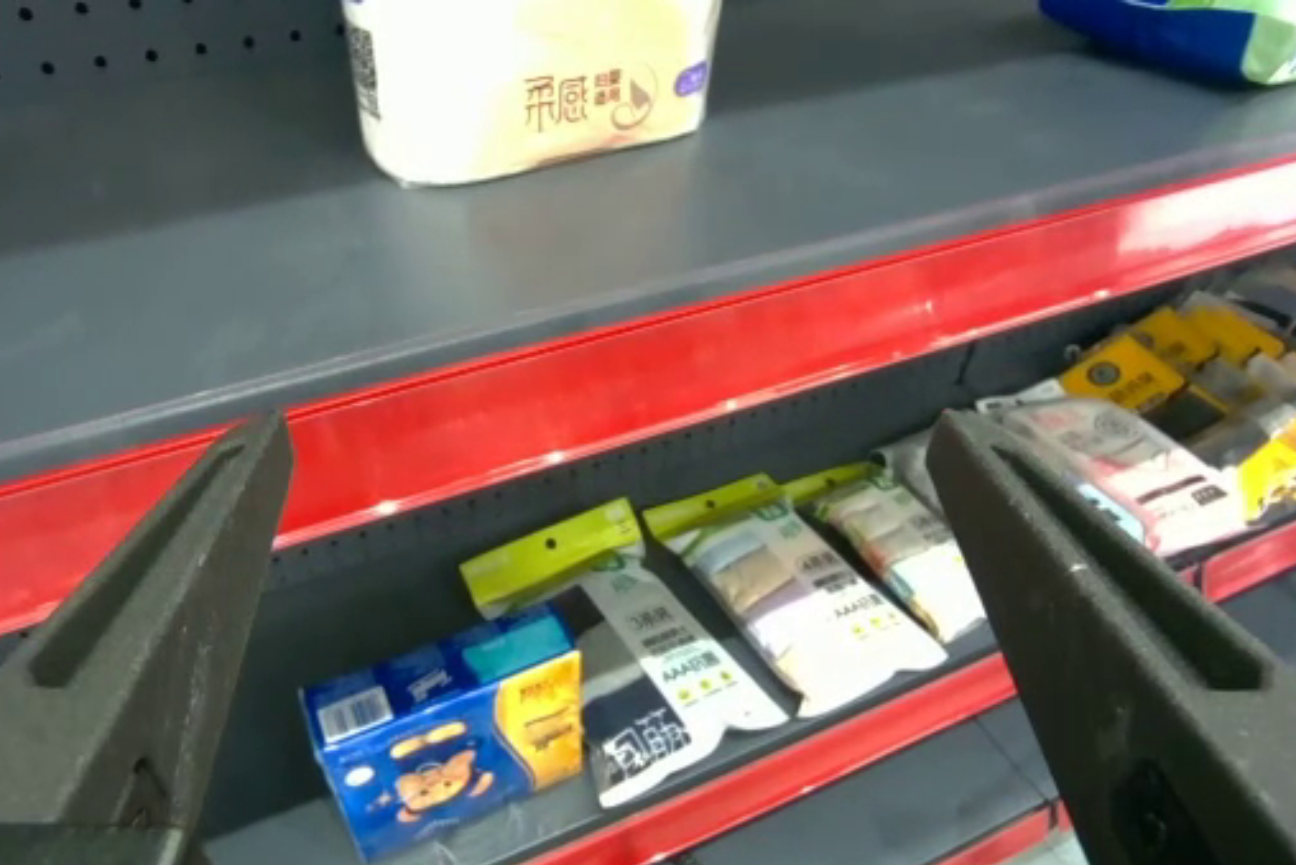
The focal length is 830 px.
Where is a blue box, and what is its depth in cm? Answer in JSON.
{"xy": [442, 728], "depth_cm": 48.7}
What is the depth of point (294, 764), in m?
0.618
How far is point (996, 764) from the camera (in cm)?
100.8
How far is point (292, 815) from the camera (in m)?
0.588
